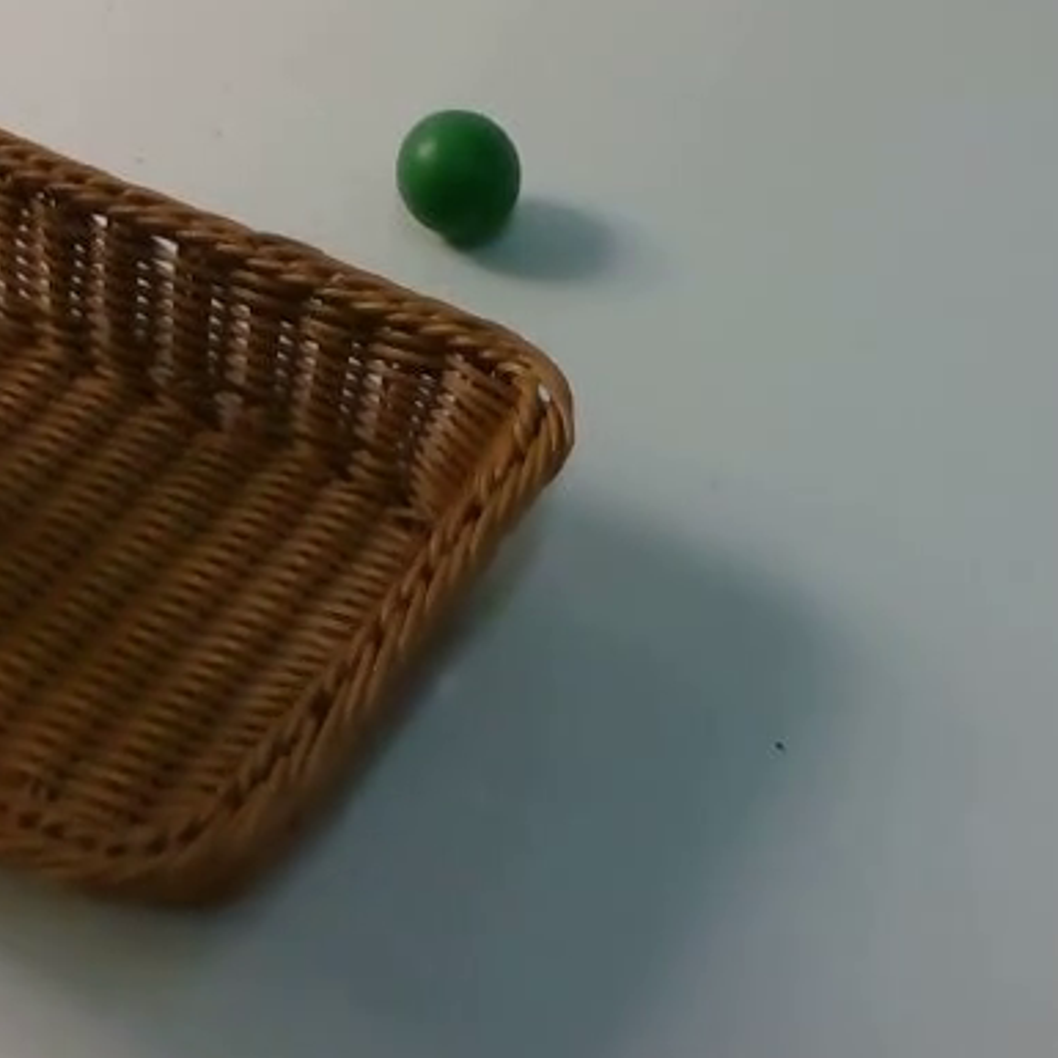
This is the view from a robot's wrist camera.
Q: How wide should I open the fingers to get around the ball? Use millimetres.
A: roughly 43 millimeters
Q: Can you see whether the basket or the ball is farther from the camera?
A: the ball
